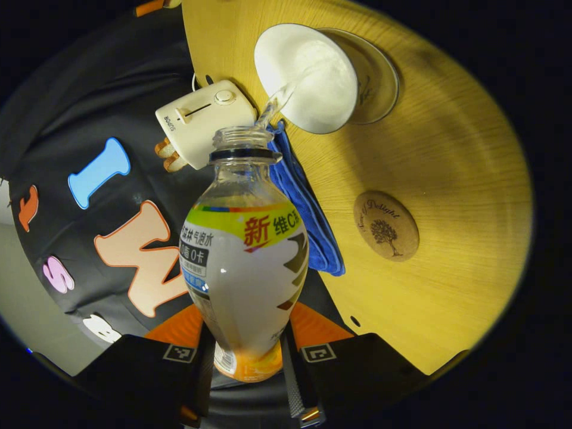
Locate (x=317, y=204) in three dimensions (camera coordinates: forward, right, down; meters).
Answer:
(0.344, 0.057, -0.020)

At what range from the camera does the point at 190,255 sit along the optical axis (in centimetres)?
6.8

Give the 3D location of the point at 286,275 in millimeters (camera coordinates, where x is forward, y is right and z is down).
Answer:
(75, 1, 29)

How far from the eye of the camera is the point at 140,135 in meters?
0.453

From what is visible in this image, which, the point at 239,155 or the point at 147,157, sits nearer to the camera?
the point at 239,155

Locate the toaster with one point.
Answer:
[204, 122]

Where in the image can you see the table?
(463, 179)

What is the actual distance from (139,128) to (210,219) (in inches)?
26.64

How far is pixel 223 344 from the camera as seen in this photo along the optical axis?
8.3 centimetres

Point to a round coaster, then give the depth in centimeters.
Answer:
(386, 226), 20.5 centimeters

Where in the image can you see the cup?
(305, 77)

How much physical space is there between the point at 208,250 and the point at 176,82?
0.736 m

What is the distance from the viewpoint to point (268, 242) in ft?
0.236

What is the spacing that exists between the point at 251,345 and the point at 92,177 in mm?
783

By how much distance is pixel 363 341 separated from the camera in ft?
0.220

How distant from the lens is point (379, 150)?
14.8cm

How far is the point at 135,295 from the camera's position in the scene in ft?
1.558

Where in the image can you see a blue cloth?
(309, 214)

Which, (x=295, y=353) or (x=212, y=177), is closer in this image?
(x=295, y=353)

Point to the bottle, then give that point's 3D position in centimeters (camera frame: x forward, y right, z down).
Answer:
(245,262), at (6.7, -1.5, 2.0)

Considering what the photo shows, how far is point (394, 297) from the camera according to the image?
0.262 m

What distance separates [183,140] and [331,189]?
0.248m
